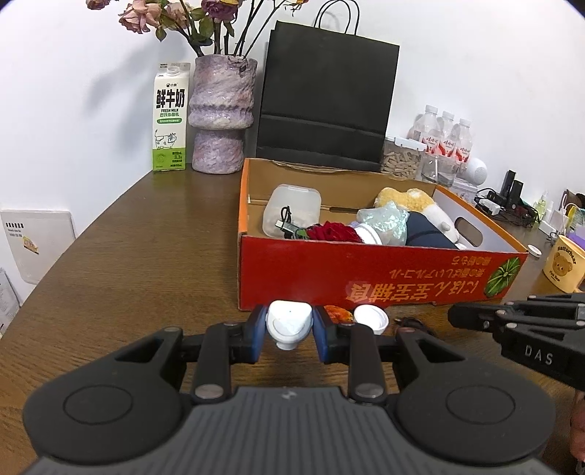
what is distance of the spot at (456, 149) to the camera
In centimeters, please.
Roughly 61 centimeters.
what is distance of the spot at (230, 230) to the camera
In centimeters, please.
Roughly 34 centimeters.
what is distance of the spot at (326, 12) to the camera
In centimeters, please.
Roughly 46 centimeters.
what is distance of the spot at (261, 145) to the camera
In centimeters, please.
Roughly 51 centimeters.
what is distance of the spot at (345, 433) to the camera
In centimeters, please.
Roughly 4 centimeters.
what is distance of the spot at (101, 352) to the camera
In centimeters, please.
Roughly 15 centimeters.
